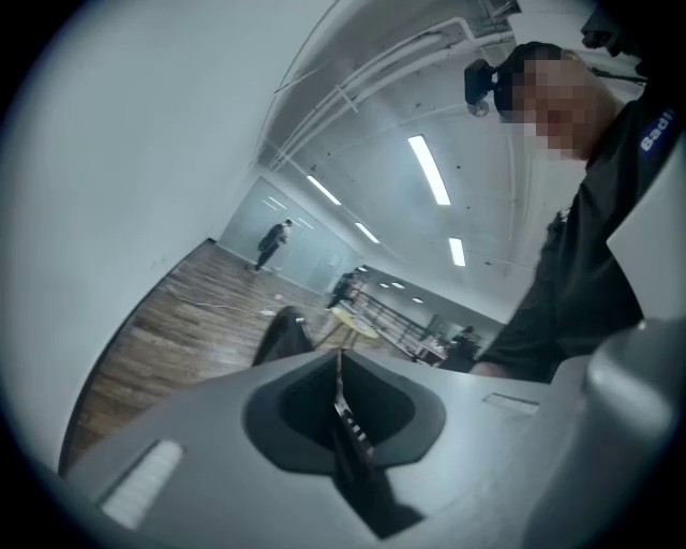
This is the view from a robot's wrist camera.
Q1. which one is more distant the spot at (219, 308) or the spot at (333, 139)
A1. The spot at (333, 139).

Q2. What distance separates the spot at (287, 165) from the camera?
A2. 13.1 feet.

Q3. Let me check the distance from the spot at (233, 323) to the spot at (461, 169).
A3. 12.3 feet.

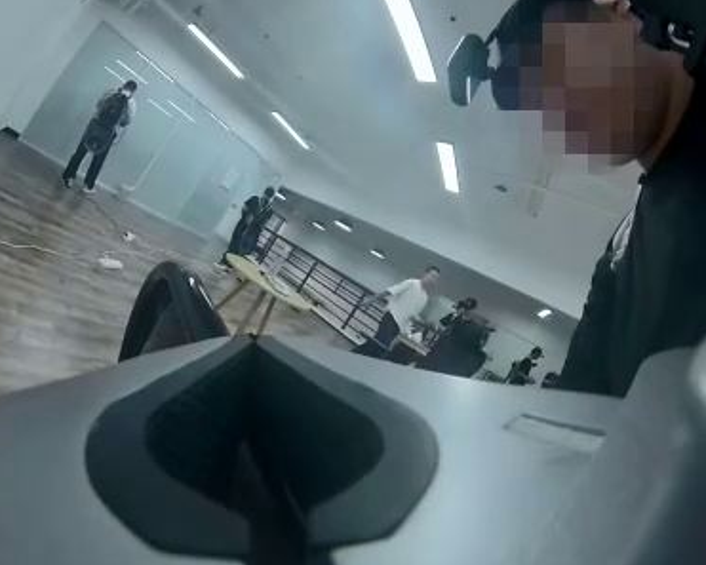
Q4. which one is more distant the spot at (18, 2) or the spot at (120, 50)
A4. The spot at (120, 50).

Q5. What distance separates the spot at (31, 82) from the camera?
A5. 4.8 feet.

Q6. Let me check the distance from the spot at (99, 59) to the spot at (18, 2).
A6. 10.7 feet.

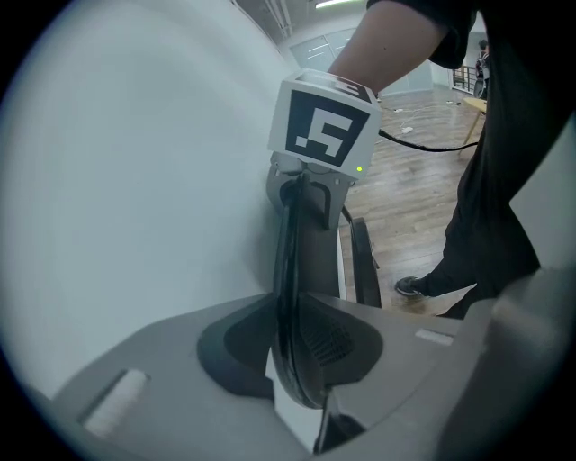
Q7. which one is more distant the spot at (409, 182) or the spot at (386, 167)
A7. The spot at (386, 167).

Q8. What distance separates the spot at (391, 123) from the camera?
A8. 5.3 feet.

Q9. Let me check the distance from the spot at (386, 167) to the spot at (409, 182).
A9. 1.0 feet.

